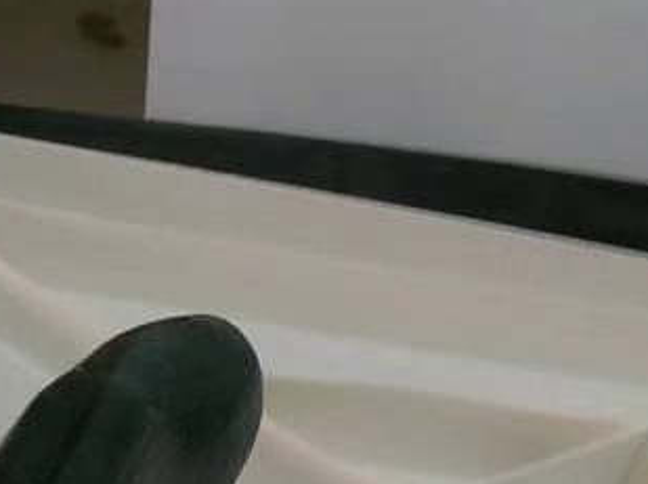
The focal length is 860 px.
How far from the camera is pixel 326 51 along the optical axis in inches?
17.25

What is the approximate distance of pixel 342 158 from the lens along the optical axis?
0.460 metres

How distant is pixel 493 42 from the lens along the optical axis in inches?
17.48

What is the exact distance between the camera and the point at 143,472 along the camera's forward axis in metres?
0.069

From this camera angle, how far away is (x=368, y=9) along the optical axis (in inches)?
17.01

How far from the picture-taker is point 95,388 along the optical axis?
0.074 metres
